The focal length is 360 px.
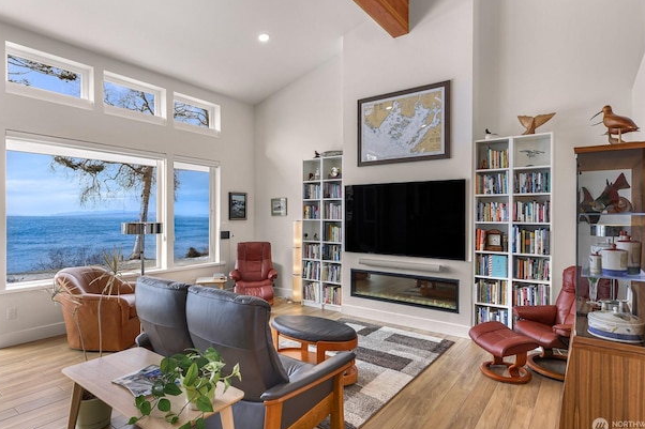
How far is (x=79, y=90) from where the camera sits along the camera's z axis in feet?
15.1

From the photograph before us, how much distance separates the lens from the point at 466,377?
3.17 m

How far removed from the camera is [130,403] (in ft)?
5.20

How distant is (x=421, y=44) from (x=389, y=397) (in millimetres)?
4074

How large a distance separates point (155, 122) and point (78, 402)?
4179 mm

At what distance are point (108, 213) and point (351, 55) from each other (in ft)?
13.5

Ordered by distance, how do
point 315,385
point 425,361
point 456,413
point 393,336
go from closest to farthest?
point 315,385 < point 456,413 < point 425,361 < point 393,336

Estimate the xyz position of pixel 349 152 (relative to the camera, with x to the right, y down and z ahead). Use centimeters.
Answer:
(40, -90, 521)

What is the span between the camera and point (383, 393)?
2870mm

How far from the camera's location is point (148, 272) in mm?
5210

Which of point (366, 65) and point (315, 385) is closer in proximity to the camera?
point (315, 385)

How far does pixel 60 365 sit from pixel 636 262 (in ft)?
15.4

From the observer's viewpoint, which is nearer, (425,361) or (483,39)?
(425,361)

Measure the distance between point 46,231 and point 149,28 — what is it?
2.80m

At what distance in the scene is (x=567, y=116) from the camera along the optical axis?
13.2 feet

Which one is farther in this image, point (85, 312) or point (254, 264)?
point (254, 264)

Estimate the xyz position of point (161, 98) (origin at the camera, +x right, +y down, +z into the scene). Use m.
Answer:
(-2.43, -1.75, 5.47)

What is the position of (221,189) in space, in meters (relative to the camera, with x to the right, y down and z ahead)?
(-1.76, -0.43, 6.26)

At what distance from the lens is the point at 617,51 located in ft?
12.5

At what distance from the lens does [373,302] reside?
4.95 meters

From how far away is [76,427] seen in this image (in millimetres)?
2426

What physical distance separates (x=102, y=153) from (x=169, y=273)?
1.92 metres

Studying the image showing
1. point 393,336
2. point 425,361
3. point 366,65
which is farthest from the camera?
point 366,65
